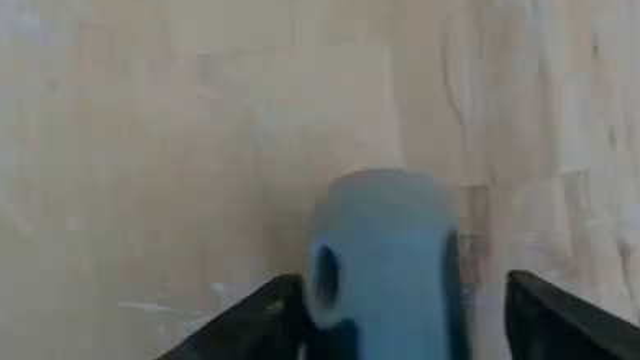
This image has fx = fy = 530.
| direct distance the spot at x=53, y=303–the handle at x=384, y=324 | 0.061 m |
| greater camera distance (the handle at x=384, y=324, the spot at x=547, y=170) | the spot at x=547, y=170 |
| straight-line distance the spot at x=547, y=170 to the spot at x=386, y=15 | 0.049 m |
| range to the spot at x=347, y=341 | 0.091 m |
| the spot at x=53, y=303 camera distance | 0.100 m |
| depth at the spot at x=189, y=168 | 0.105 m |
